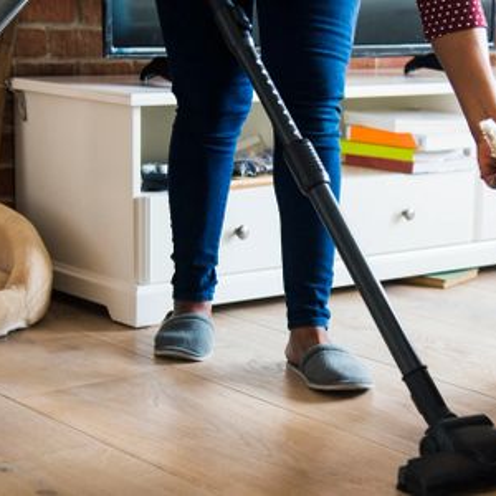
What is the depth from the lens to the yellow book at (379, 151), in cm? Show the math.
Edge pixels: (341, 147), (415, 158)
Real span parallel to the image plane ≈ 15.6 cm
Apparent span = √((415 - 341)² + (158 - 147)²) = 75 px
Focal length ≈ 1390 px
Depth = focal length × real span / apparent span = 1390 × 15.6 / 75 = 289.1 cm
